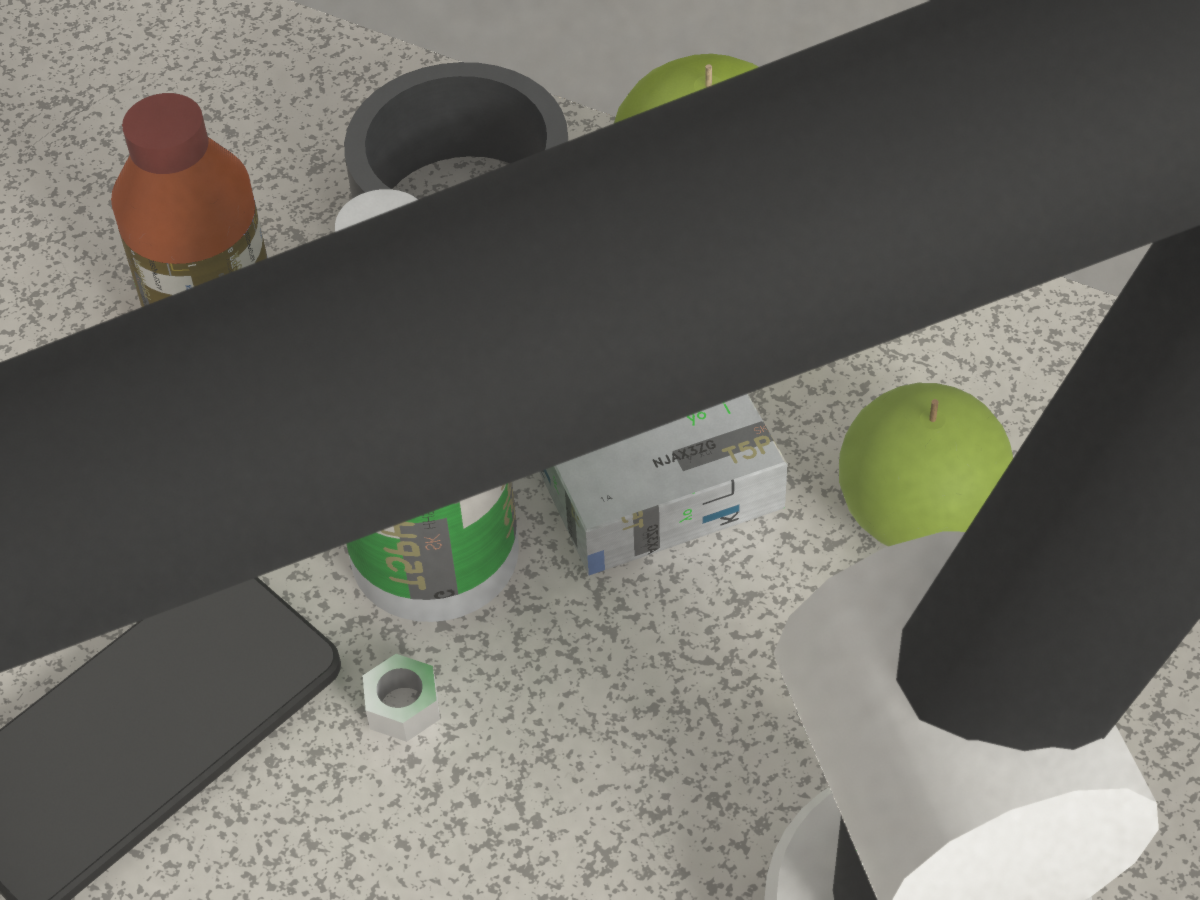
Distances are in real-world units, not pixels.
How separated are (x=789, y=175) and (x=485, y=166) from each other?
1.844ft

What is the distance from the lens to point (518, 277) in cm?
43.2

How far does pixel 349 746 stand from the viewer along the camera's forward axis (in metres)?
0.80

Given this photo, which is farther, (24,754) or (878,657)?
(24,754)

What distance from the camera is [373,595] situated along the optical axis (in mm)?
831

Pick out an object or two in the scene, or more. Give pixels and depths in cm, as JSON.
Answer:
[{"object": "nut", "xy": [395, 679], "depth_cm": 80.8}]

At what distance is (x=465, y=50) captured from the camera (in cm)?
193.2

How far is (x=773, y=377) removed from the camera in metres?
0.45

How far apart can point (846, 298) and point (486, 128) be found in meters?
0.55

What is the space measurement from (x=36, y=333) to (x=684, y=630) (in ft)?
1.01

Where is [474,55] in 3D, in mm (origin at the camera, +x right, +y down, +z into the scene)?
(-110, -344, 1928)

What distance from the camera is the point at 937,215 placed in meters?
0.42

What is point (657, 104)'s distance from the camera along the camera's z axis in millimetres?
893

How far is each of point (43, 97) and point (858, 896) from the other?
55.9 cm

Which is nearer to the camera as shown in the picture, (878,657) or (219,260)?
(878,657)

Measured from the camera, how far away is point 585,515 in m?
0.82

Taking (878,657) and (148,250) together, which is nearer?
(878,657)

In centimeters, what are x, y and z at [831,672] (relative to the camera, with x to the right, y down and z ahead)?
(6.5, 6.3, 62.3)
